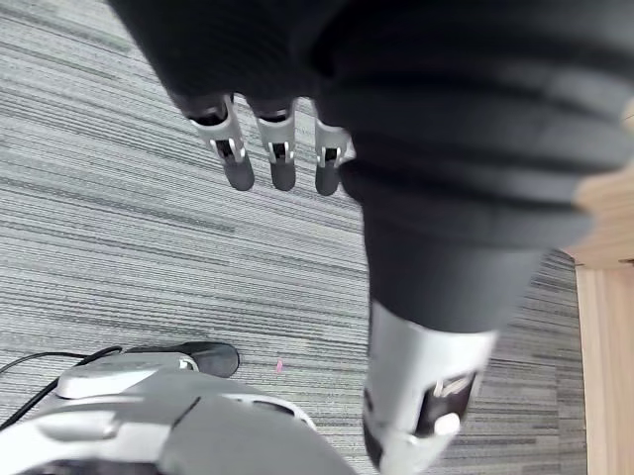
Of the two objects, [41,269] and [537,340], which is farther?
[537,340]

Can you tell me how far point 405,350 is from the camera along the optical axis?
6.3 cm

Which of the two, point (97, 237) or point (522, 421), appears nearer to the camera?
point (97, 237)

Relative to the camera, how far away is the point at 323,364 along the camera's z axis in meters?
0.62

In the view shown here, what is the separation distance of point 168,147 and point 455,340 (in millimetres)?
679

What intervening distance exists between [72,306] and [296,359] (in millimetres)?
401

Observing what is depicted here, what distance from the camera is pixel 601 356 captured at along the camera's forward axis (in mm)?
854

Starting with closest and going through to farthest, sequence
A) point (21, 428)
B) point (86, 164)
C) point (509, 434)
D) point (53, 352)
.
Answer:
point (21, 428) < point (53, 352) < point (86, 164) < point (509, 434)

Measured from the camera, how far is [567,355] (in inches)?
34.41

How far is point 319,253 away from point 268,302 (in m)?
0.15

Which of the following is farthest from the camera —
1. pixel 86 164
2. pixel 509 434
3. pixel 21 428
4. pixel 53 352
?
pixel 509 434

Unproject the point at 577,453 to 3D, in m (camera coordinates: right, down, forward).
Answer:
(0.704, 0.578, 0.821)

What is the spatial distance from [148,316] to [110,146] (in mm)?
329

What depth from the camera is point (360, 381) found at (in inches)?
25.29

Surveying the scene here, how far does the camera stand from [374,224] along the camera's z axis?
0.06m

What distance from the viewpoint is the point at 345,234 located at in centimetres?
69.9

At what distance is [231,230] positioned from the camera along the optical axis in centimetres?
61.4

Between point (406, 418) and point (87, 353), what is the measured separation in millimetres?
604

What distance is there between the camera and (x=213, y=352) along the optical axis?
53.4 cm

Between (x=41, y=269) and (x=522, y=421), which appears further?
(x=522, y=421)

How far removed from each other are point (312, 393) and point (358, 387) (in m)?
0.10

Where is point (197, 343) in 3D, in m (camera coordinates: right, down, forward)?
(-0.230, 0.177, 0.543)

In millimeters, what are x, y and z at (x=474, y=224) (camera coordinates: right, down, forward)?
(24, -4, 49)
